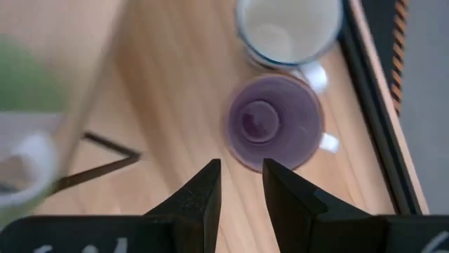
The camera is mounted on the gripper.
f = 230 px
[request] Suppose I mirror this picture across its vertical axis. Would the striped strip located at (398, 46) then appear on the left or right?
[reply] left
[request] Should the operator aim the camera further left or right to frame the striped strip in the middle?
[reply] right
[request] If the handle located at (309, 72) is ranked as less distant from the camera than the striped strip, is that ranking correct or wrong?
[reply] correct
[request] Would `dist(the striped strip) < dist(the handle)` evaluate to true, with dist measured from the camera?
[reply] no
